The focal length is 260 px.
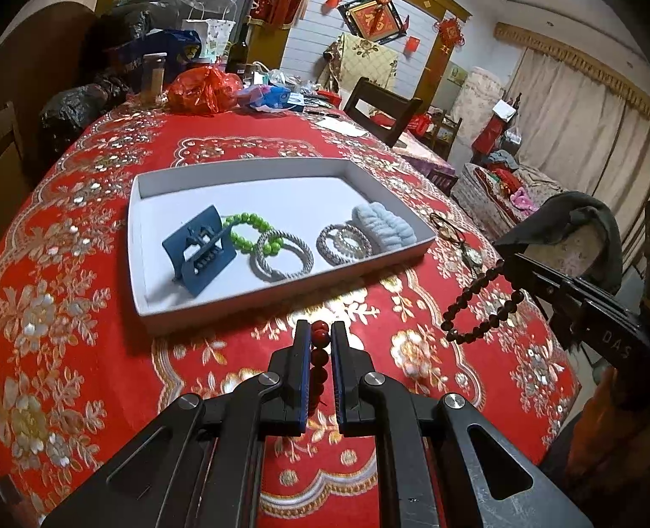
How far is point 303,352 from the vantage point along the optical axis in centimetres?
9.5

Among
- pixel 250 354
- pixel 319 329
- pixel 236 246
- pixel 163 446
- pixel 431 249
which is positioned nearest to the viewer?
pixel 163 446

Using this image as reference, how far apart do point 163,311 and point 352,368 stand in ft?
0.438

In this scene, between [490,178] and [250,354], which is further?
[490,178]

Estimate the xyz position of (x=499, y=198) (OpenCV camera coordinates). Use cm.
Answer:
(180.9, -68.3, 220.6)

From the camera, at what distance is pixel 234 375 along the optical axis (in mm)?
167

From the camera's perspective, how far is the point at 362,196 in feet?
1.328

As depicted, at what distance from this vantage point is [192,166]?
0.286 meters

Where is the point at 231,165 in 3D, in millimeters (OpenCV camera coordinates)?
(-125, -133, 320)

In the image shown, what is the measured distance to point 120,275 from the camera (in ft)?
0.617

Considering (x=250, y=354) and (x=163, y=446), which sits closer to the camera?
(x=163, y=446)

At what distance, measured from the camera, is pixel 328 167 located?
41.2 centimetres

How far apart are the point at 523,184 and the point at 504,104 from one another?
111.1 centimetres

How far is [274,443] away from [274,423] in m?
0.105

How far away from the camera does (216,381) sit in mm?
160

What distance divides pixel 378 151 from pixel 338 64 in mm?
2366

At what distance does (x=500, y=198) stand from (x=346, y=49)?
224.0 centimetres

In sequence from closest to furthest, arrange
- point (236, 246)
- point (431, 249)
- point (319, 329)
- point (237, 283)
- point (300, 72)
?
point (319, 329) < point (237, 283) < point (236, 246) < point (431, 249) < point (300, 72)

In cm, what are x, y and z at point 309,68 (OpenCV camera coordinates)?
(-15.2, -211.7, 223.5)

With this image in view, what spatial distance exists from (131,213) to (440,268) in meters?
0.380

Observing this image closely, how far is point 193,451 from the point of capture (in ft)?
0.164

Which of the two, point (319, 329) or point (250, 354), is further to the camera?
point (250, 354)

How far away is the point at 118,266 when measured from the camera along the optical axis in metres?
0.194
